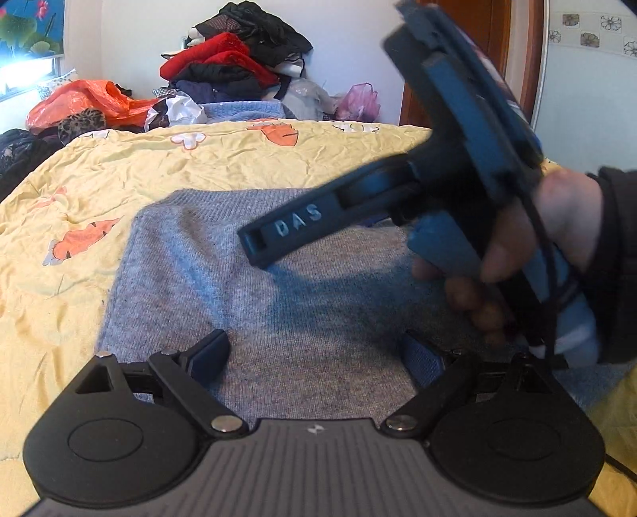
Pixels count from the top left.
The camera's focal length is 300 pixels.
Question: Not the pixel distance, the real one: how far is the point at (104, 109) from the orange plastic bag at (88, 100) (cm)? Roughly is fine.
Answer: Somewhere around 8 centimetres.

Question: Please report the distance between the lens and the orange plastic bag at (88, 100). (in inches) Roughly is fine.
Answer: Close to 23 inches.

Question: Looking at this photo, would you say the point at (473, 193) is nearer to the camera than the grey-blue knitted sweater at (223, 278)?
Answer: yes

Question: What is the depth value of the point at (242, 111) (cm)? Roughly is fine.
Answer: Looks like 78 centimetres.

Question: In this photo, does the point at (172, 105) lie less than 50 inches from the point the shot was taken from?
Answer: yes

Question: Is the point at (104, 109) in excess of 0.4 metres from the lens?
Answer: yes

